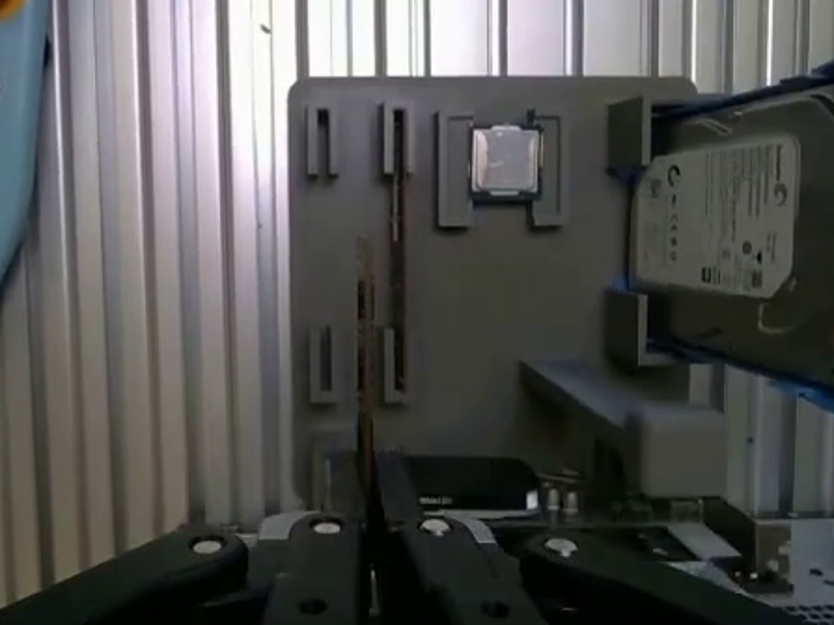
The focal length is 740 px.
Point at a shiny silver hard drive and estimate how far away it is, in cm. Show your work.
Position in the image: (750, 194)
Endpoints: (748, 363), (751, 104)
Size in pixels = √((751 − 748)² + (363 − 104)²) = 259 px
Physical size ≈ 9.9 cm
Distance = focal length × physical size / size in pixels = 740 × 9.9 / 259 = 28.3 cm
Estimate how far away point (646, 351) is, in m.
0.345
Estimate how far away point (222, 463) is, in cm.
38.6
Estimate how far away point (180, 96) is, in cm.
37.1
